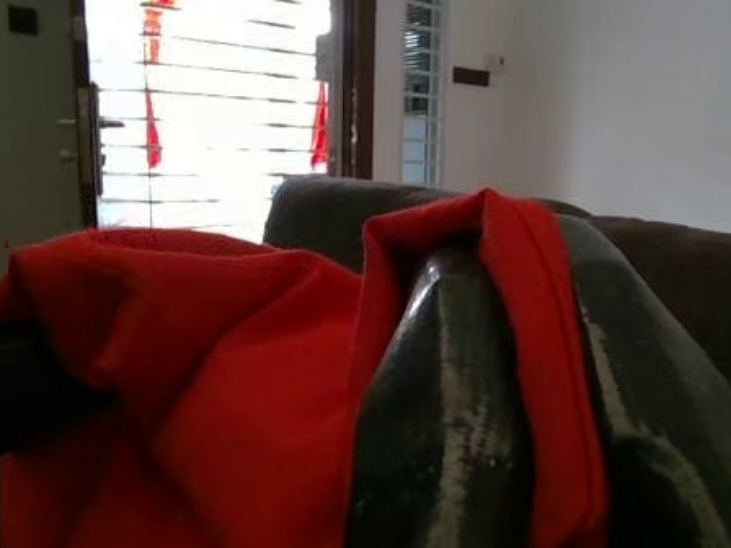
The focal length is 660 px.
Depth to the point at (483, 302), please. Use centimetres. -> 6.4 cm.
Can you tell me which is farther away, the point at (446, 243) or the point at (5, 384)? -> The point at (5, 384).
Ranking the point at (539, 260) and the point at (330, 271) by distance from the camera, which comes out farther? -> The point at (330, 271).
